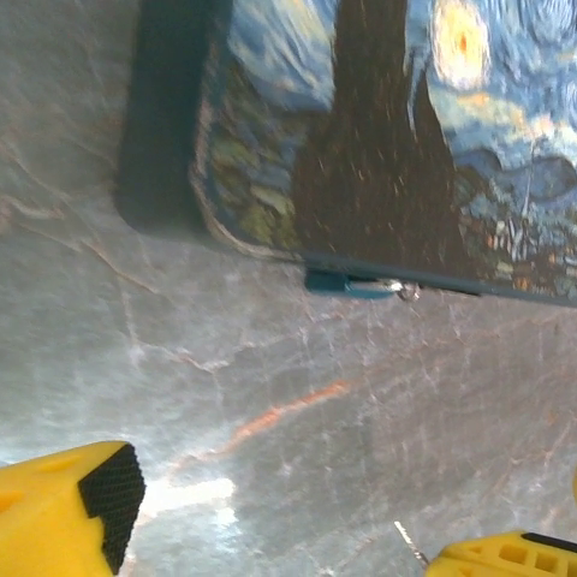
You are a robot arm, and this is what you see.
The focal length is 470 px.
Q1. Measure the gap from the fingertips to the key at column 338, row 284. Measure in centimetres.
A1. 8

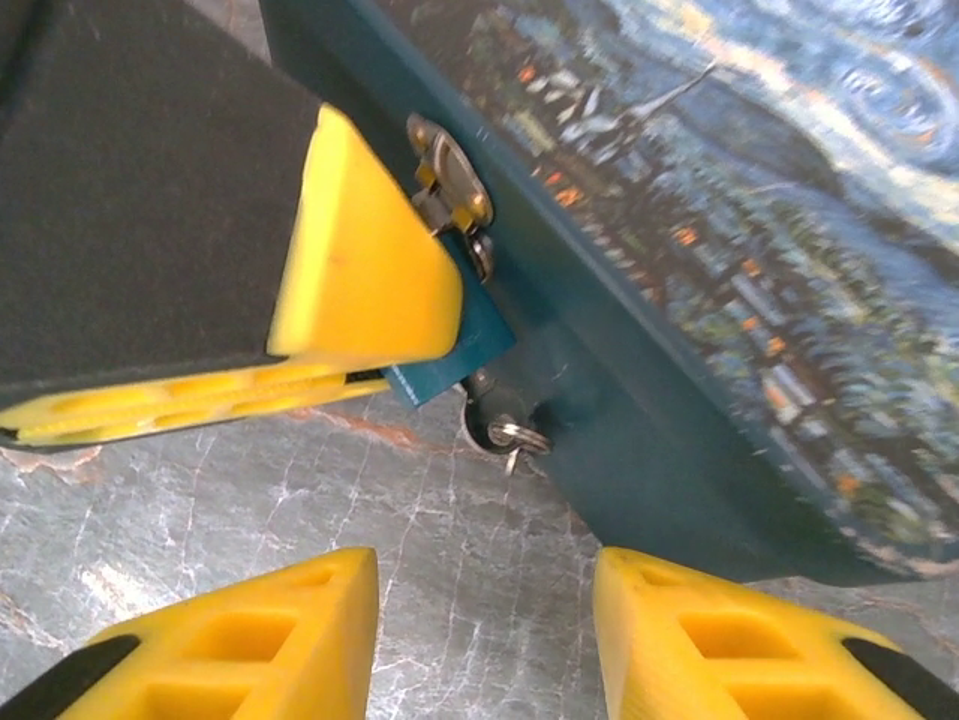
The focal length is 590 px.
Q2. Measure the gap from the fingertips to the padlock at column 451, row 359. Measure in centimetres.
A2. 4

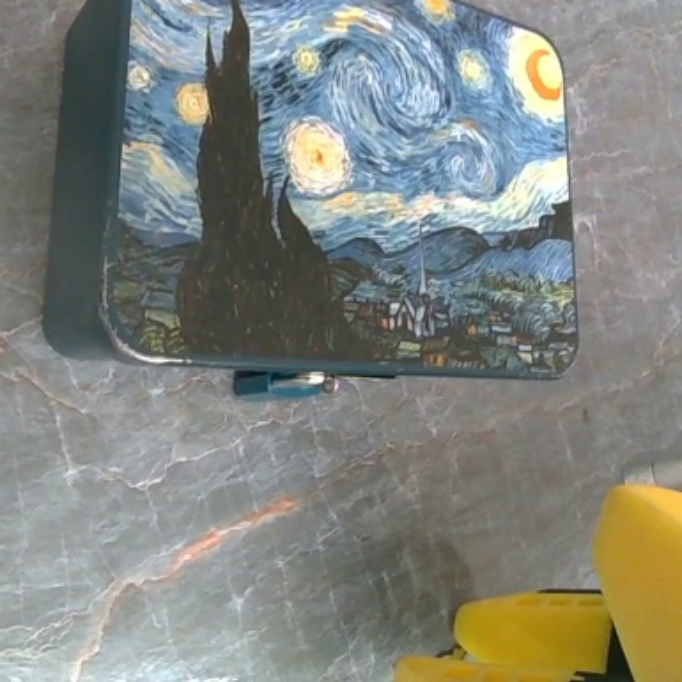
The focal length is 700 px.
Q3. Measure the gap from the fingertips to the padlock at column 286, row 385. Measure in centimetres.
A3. 14

